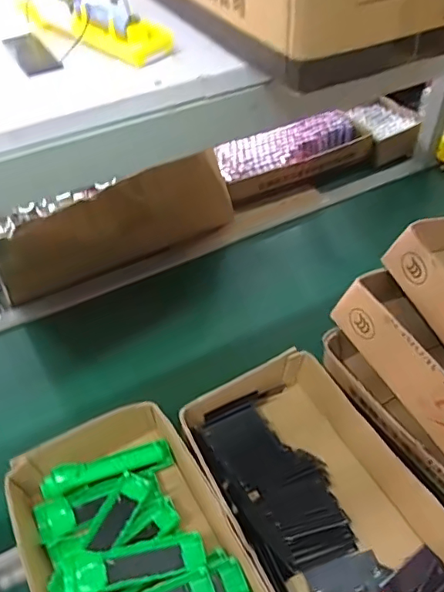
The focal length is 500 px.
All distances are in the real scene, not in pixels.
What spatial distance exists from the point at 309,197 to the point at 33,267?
26.07 inches

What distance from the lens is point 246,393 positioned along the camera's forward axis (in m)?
0.76

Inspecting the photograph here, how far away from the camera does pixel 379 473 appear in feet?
2.19

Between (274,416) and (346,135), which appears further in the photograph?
(346,135)

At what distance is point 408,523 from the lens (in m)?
0.64

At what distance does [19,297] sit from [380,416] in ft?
2.02

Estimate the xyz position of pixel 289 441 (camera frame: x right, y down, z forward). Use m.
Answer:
(0.103, 0.222, 0.759)

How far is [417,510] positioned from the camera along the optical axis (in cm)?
61.9

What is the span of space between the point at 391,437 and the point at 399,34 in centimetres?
52.9

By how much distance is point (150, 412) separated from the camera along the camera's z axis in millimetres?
722

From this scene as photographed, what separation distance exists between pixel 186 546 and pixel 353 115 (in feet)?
3.94

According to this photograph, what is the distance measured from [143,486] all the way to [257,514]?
0.500 feet

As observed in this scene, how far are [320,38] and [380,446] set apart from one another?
0.52m

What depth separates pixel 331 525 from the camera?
0.64m

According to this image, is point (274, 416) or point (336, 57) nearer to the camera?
point (336, 57)

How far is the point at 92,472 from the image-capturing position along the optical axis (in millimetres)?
682

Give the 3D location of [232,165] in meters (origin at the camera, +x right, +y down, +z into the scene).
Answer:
(0.023, -0.294, 1.145)

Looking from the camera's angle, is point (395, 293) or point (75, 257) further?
point (75, 257)

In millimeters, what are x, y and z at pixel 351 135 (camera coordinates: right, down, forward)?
(319, -396, 1253)

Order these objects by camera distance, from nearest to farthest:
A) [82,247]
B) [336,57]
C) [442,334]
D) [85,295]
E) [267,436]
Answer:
[336,57], [442,334], [267,436], [82,247], [85,295]

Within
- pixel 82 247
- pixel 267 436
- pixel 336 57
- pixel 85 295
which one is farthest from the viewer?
pixel 85 295

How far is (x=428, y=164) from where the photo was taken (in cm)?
126.1

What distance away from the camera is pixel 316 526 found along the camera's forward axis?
0.64m
